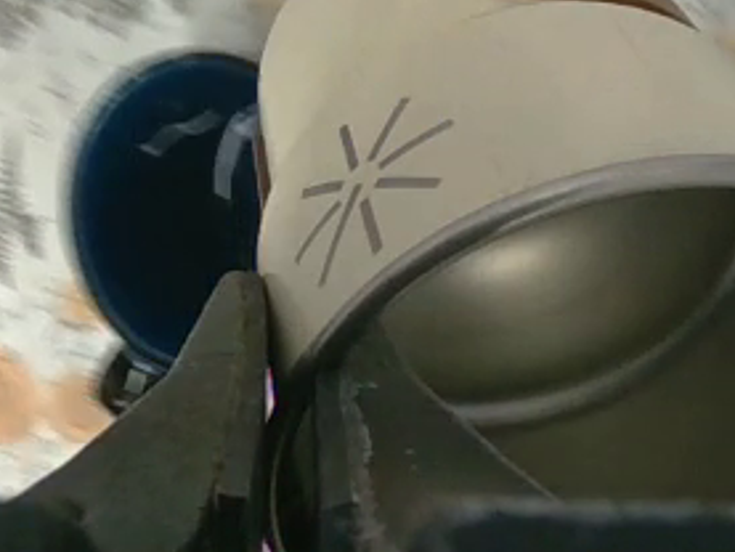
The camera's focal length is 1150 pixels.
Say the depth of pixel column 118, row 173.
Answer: Approx. 334mm.
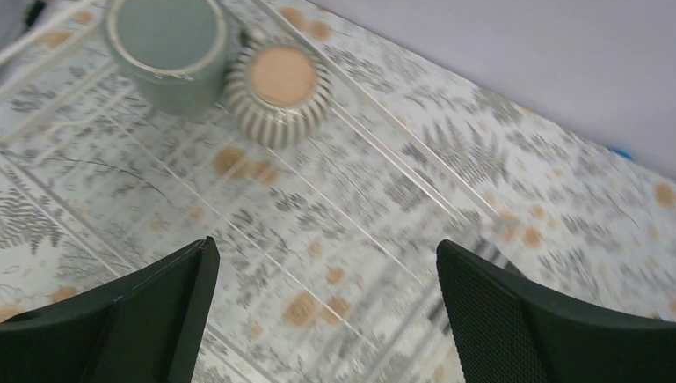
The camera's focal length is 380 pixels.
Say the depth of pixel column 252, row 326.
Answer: Approx. 400mm.
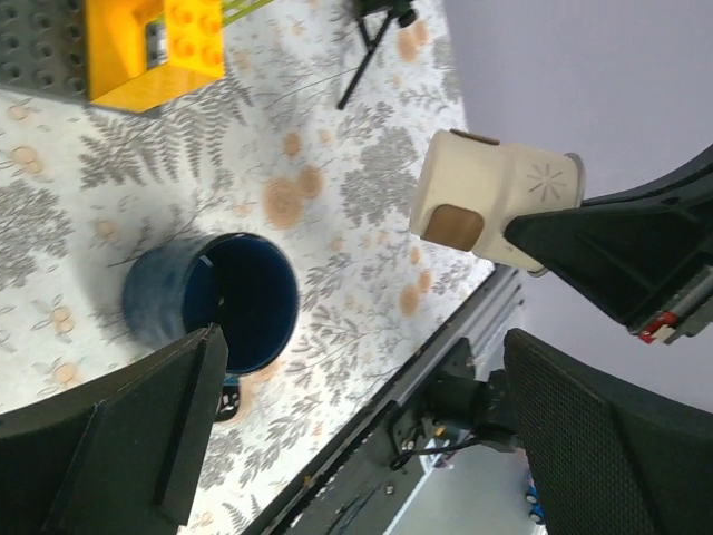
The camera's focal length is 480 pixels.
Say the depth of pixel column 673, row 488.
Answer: Approx. 64mm.
